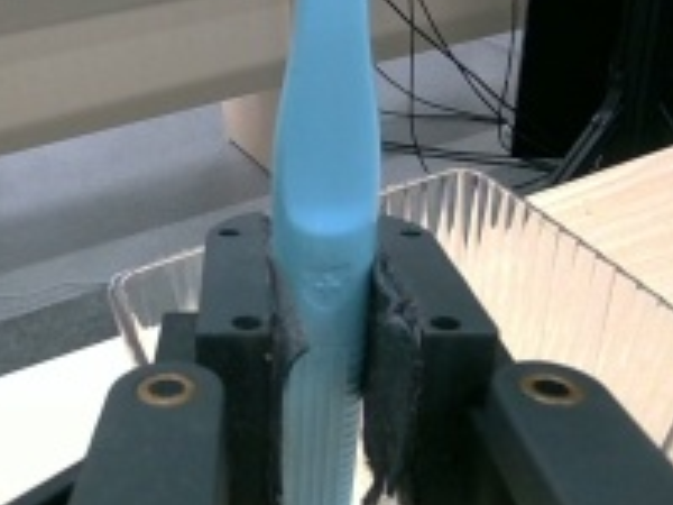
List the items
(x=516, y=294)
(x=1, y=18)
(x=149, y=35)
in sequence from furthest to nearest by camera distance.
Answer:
1. (x=149, y=35)
2. (x=1, y=18)
3. (x=516, y=294)

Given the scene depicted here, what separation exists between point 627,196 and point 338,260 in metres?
0.388

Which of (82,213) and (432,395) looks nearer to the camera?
(432,395)

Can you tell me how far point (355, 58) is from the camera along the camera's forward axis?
8.1 cm

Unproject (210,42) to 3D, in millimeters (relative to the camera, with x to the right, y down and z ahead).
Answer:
(-270, -447, 1516)

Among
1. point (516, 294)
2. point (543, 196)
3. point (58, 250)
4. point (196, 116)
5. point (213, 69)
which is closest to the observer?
point (516, 294)

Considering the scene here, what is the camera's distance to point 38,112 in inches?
55.32

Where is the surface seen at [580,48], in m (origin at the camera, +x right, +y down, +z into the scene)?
(0.457, -0.387, 1.426)

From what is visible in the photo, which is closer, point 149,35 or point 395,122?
point 149,35

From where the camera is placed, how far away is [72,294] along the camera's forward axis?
1.640 metres

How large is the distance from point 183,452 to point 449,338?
3.0 centimetres

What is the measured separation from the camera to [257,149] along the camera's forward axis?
209.1 cm

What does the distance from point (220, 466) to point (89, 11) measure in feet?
4.795

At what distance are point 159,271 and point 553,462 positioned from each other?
13.1 cm

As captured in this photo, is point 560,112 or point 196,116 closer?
point 560,112

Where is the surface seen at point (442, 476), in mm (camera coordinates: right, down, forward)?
(11, 24, 83)

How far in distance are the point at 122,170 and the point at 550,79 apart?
1.302m

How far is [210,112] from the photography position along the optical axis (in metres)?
2.525

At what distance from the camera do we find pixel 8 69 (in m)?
1.335

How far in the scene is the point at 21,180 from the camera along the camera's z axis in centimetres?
217.1

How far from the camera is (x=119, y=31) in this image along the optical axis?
1407mm

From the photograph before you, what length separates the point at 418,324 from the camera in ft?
0.261

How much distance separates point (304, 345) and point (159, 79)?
150.5 cm
